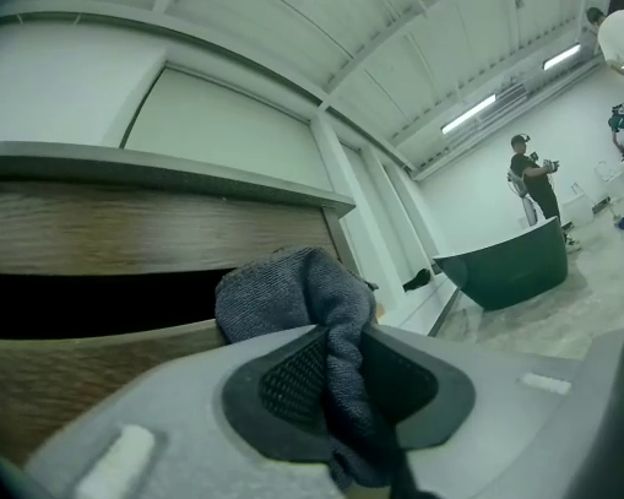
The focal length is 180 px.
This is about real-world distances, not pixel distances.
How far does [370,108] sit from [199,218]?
2.92 m

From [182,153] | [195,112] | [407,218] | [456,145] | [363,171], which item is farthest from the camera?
[456,145]

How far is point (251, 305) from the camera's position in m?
0.10

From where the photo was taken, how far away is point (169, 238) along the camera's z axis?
0.08m

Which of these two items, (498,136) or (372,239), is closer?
(372,239)

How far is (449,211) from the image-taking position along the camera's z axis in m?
3.15

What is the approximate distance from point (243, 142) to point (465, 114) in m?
3.36

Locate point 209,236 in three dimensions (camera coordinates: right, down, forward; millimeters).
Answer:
(-57, -7, 97)

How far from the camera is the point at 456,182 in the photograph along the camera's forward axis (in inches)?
118.17

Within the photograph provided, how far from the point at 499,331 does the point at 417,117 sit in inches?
126.52

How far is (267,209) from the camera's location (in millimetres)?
130

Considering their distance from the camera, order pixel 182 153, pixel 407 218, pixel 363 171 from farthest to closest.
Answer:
pixel 363 171, pixel 407 218, pixel 182 153

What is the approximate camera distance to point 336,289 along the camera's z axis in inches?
4.14

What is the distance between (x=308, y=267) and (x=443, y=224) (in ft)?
13.73

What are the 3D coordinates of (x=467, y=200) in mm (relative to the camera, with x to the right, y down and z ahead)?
(3099, -956, 2850)

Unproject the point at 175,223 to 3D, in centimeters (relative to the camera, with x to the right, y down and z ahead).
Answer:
(-7.2, -1.2, 8.8)

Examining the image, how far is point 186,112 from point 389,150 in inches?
115.86

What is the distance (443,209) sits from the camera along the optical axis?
324.3 centimetres

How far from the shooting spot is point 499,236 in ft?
7.90

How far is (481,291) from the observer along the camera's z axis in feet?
3.99

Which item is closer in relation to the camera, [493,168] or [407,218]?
[407,218]

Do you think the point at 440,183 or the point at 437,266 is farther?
the point at 440,183

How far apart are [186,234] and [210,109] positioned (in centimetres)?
151.2
